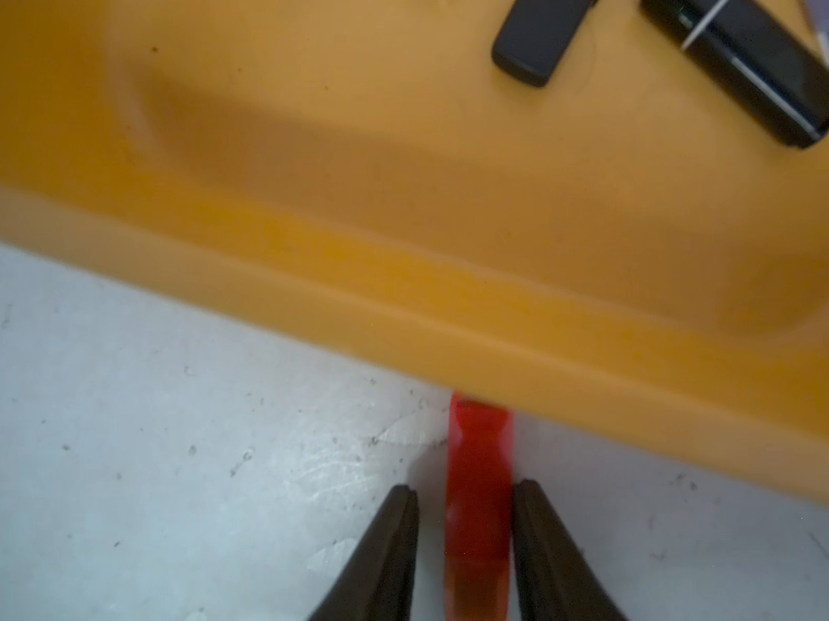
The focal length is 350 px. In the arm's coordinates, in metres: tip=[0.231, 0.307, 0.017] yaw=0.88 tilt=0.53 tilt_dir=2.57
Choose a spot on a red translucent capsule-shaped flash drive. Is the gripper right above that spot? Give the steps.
Red translucent capsule-shaped flash drive: at (479, 471)
Spot straight below the gripper: (463, 504)
Gap right in the image ≈ 0.005 m
Gap up in the image ≈ 0.012 m
Image right, in the arm's axes = (cos(yaw), sin(yaw)) = (cos(0.88), sin(0.88)) = (0.637, 0.771)
Image up, in the arm's axes = (-sin(yaw), cos(yaw)) = (-0.771, 0.637)
Move = gap right × image right + gap up × image up = 0.005 × (0.637, 0.771) + 0.012 × (-0.771, 0.637) = (-0.006, 0.011) m
Goal = tip + move = (0.231, 0.307) + (-0.006, 0.011) = (0.225, 0.318) m
Distance to move = √((-0.006)² + 0.011²) = 0.013 m
Lined up (within 0.02 m)? 0.013 < 0.02, so yes
